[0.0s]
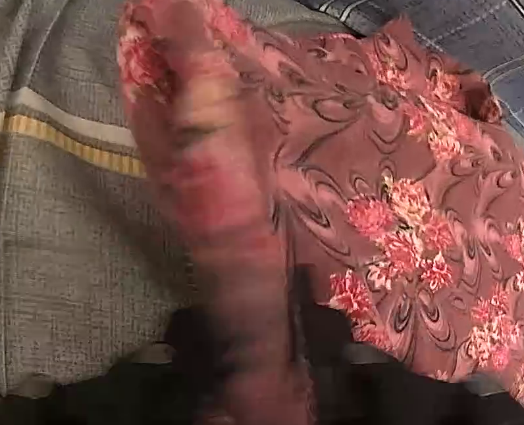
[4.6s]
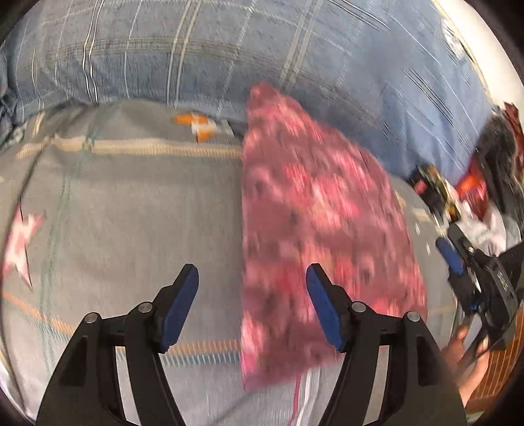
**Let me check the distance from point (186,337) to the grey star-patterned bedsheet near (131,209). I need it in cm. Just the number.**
12.4

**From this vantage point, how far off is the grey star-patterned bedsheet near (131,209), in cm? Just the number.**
16.6

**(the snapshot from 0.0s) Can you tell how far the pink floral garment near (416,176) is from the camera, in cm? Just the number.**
20.1

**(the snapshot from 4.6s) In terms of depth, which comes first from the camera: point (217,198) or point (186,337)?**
point (186,337)

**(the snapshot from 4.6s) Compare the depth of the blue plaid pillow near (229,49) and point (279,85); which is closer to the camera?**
blue plaid pillow near (229,49)

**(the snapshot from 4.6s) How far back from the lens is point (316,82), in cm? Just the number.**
24.0

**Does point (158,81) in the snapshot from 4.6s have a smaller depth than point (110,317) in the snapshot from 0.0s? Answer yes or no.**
No

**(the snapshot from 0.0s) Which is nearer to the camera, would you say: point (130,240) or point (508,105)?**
point (130,240)

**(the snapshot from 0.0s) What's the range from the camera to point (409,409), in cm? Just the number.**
6.7

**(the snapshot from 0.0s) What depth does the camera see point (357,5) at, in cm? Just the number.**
20.8

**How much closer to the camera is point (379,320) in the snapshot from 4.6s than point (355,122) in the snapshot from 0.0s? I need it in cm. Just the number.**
11.9

